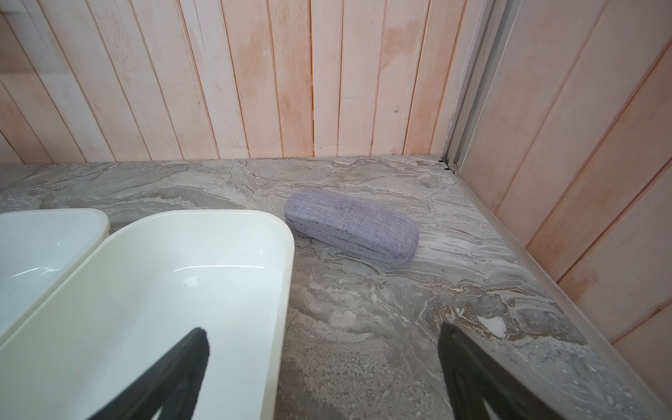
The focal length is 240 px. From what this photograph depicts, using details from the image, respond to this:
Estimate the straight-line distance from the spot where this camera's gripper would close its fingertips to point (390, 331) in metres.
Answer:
0.137

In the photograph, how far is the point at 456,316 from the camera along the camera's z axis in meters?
0.214

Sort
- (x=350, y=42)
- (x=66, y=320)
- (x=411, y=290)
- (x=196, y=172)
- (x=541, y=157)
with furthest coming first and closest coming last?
(x=196, y=172) → (x=350, y=42) → (x=541, y=157) → (x=411, y=290) → (x=66, y=320)

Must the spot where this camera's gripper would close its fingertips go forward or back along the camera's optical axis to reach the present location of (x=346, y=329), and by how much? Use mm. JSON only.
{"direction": "forward", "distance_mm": 112}

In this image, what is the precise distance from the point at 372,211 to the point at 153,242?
223 mm

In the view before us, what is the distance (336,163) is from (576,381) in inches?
14.40

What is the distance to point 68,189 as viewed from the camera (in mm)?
390

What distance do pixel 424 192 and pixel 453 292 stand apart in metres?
0.165

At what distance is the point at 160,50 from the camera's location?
1.317 ft

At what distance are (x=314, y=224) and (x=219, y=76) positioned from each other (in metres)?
0.329

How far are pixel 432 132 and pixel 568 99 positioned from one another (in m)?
0.206

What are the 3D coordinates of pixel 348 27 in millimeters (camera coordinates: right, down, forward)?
(46, -267, 377)

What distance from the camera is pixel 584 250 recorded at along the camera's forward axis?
0.263m

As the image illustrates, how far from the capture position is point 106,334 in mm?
187

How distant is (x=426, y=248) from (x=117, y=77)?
57.4cm

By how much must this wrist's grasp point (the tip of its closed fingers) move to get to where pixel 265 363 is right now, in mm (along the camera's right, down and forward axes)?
(-42, 65, 87)

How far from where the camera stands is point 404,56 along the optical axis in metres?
0.395

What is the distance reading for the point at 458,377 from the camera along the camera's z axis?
8.3cm

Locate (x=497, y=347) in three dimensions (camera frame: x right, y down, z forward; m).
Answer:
(0.146, 0.110, 0.193)

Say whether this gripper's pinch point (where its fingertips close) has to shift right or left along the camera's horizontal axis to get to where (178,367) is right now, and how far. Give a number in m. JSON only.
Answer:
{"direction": "left", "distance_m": 0.044}

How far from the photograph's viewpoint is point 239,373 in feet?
0.580

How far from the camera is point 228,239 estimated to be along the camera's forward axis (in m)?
0.236

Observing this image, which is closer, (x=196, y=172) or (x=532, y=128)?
(x=532, y=128)

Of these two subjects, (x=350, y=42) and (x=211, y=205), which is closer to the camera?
(x=211, y=205)

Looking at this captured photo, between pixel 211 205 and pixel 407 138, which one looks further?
pixel 407 138

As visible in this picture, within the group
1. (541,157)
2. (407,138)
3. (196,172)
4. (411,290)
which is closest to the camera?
(411,290)

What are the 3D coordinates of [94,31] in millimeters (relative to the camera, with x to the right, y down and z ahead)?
(-374, -269, 389)
